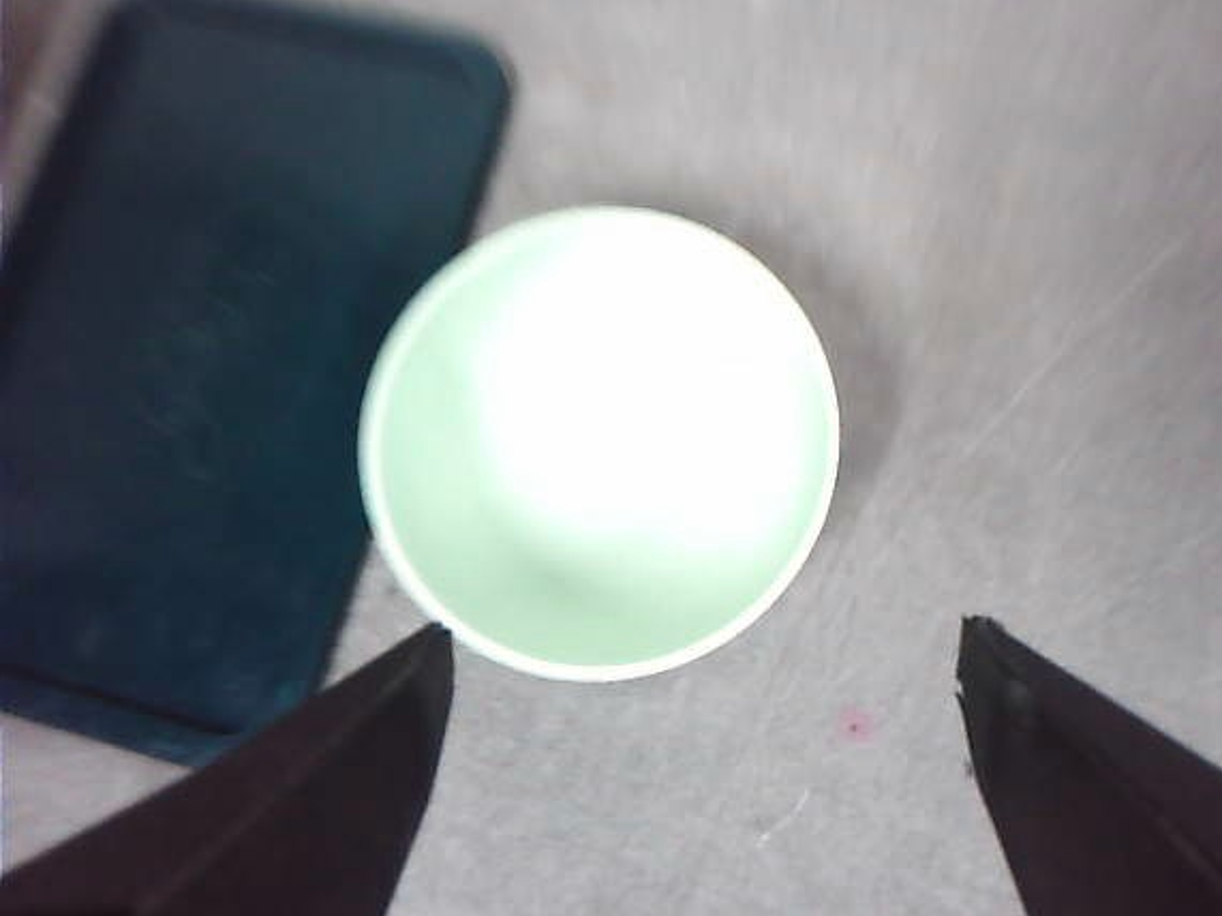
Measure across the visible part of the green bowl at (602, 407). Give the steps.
Real size ≈ 13.6 cm
Edge pixels: (599, 208), (599, 679)
Apparent size = 679 - 208 = 471 px
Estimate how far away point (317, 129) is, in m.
0.35
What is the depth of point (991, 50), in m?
0.35
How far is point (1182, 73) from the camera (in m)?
0.34
